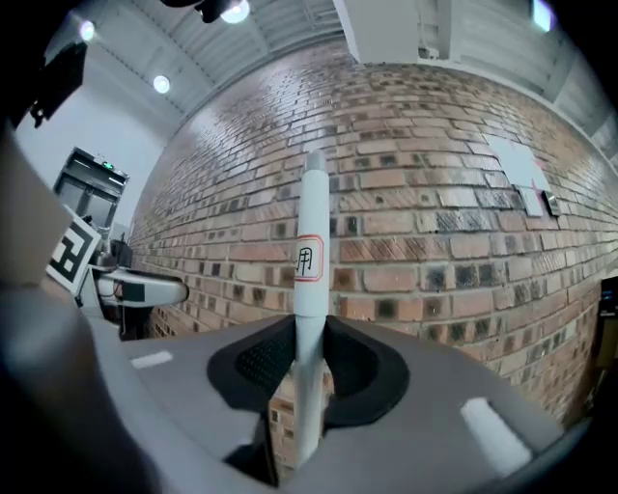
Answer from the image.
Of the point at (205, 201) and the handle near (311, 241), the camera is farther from the point at (205, 201).
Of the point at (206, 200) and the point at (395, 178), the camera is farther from the point at (206, 200).
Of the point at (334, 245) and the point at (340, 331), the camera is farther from the point at (334, 245).
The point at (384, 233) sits 11.9 in from the camera.
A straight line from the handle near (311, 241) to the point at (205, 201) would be 29.2 in long.
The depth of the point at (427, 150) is 12.0 in.
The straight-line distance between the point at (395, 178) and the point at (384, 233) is 6.1 in.
